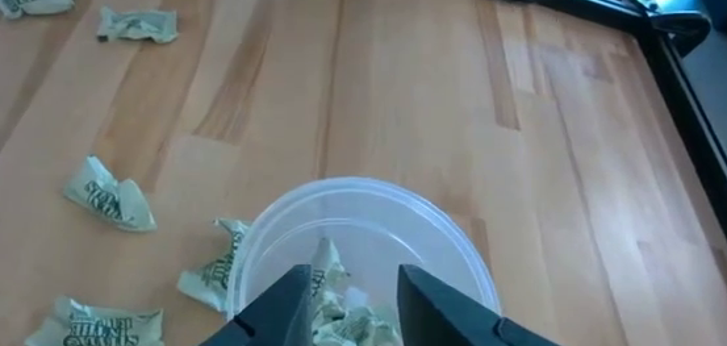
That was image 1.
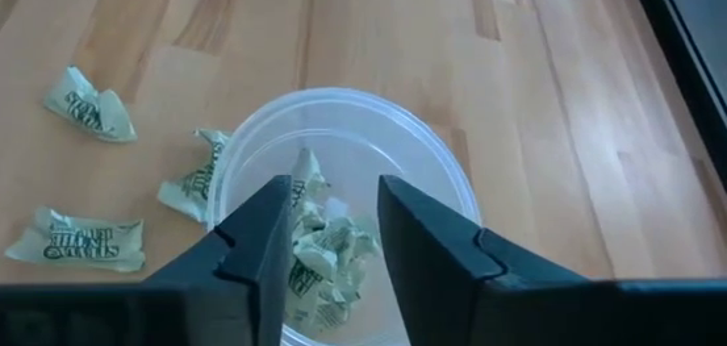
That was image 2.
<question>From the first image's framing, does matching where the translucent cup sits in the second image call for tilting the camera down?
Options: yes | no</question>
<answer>yes</answer>
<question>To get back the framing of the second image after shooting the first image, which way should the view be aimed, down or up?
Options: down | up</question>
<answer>down</answer>
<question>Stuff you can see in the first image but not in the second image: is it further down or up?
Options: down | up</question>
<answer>up</answer>
